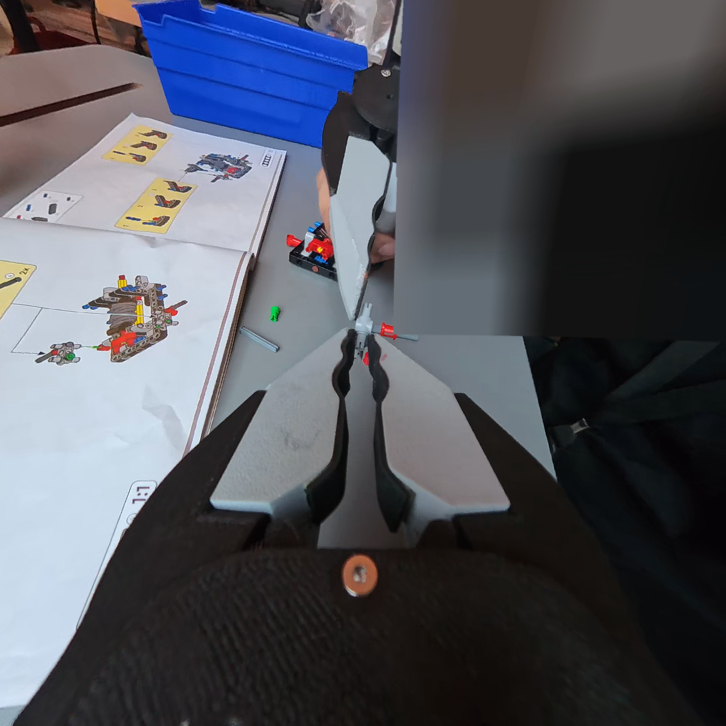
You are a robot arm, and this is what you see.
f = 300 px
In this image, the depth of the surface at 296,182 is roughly 39 cm.
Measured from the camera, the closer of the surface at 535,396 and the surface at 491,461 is the surface at 491,461.
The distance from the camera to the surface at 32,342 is 18 cm.
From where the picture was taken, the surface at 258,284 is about 26 cm away.
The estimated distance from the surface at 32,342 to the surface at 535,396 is 34 cm.
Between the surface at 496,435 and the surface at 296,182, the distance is 41 cm.
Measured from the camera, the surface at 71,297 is 20 cm away.
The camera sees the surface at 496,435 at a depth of 8 cm.
